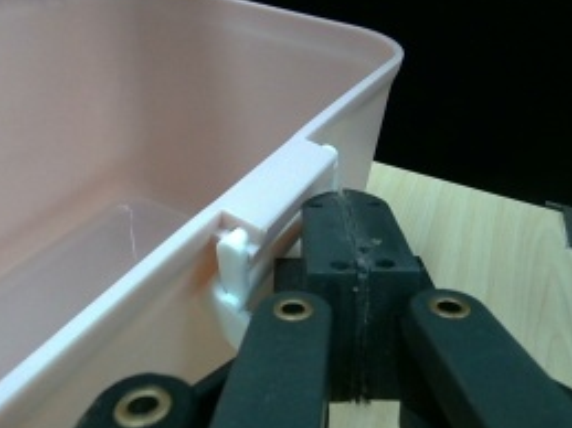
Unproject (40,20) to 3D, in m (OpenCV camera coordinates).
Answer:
(-0.107, -0.084, 0.209)

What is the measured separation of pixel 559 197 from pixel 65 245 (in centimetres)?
76.8

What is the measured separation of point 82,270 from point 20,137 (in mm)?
70

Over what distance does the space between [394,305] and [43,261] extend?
8.66 inches

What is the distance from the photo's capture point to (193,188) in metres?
0.27

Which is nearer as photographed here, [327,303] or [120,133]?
[327,303]

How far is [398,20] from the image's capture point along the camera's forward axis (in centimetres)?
72.3

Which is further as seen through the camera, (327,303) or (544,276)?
(544,276)

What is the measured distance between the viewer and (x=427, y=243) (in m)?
0.28

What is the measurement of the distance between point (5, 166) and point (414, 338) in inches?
8.37

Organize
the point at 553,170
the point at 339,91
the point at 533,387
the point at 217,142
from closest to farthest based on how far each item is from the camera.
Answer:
the point at 533,387 → the point at 339,91 → the point at 217,142 → the point at 553,170

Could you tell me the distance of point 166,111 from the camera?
0.25 meters

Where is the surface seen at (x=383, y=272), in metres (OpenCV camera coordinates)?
(0.015, 0.009, 0.074)

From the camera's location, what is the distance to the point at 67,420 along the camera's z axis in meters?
0.06

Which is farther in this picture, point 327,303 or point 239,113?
point 239,113

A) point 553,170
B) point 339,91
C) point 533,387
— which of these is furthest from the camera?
point 553,170

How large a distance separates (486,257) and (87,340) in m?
0.26

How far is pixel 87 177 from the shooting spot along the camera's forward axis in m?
0.26

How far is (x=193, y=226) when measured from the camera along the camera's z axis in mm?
74

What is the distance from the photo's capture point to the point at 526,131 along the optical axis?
732 mm

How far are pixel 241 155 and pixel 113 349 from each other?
0.18 m

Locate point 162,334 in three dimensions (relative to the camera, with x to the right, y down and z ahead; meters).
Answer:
(-0.019, 0.019, 0.077)

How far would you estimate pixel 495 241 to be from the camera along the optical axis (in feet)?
0.95
